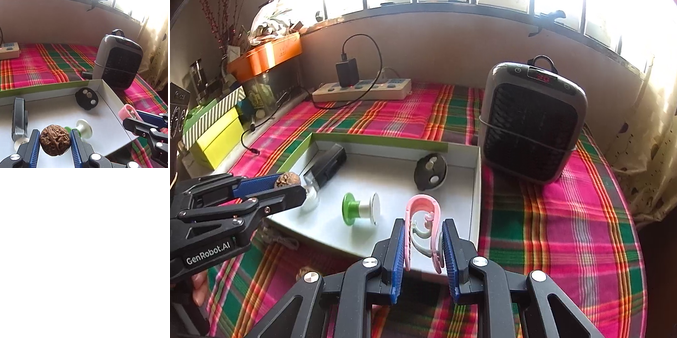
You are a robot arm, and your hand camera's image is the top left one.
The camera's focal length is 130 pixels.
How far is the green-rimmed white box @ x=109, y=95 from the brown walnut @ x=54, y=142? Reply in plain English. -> Roughly 189 millimetres.
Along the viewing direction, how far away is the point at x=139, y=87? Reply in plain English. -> Maybe 404 millimetres.
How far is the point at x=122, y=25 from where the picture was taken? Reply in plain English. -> About 602 millimetres from the camera.
